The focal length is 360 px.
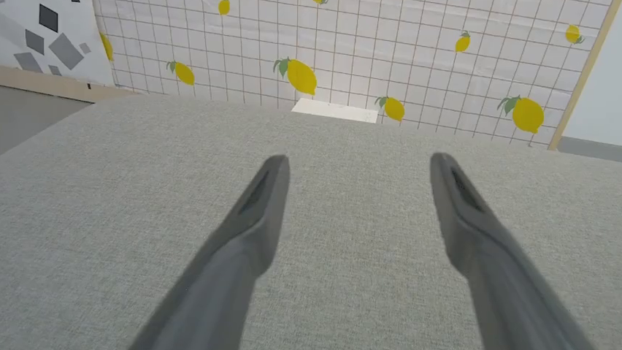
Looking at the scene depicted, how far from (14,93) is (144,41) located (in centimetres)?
50.9

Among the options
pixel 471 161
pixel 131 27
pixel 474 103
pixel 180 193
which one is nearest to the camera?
pixel 180 193

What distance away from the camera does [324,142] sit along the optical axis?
0.372 meters

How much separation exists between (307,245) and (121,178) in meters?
0.175

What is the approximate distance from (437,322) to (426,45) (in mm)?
674

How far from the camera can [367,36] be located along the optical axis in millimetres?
770

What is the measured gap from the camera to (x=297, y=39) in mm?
814

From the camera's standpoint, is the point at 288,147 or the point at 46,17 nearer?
the point at 288,147

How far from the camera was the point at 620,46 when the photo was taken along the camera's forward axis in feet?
2.500

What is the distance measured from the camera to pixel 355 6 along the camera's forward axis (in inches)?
29.18

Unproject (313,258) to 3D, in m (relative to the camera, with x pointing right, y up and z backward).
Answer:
(0.002, -0.055, -0.249)

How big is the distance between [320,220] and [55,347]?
6.64 inches

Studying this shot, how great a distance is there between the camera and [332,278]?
0.775 ft

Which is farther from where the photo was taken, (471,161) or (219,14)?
(219,14)

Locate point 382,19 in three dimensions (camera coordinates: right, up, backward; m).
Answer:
(0.152, 0.337, -0.741)

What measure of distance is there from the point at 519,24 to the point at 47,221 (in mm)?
808

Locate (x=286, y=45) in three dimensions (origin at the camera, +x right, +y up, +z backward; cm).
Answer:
(-5.8, 30.4, -82.9)

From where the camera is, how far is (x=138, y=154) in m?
0.351

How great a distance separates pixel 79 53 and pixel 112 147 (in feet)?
2.624

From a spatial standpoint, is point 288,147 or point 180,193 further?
point 288,147

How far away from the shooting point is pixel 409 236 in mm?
267

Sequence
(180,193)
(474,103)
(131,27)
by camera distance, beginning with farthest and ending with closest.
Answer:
(131,27)
(474,103)
(180,193)

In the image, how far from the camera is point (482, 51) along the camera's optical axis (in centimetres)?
72.5
